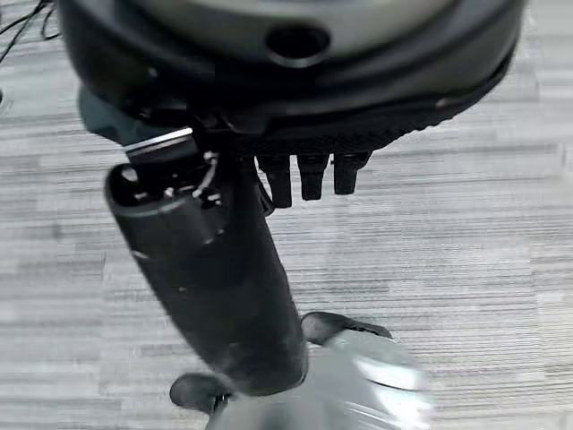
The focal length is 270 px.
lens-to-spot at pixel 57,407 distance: 0.562m
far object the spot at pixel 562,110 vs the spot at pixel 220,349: the spot at pixel 562,110
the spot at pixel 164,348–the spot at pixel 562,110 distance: 1.045m
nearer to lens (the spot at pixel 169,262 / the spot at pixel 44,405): the spot at pixel 169,262
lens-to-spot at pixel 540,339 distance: 0.550m
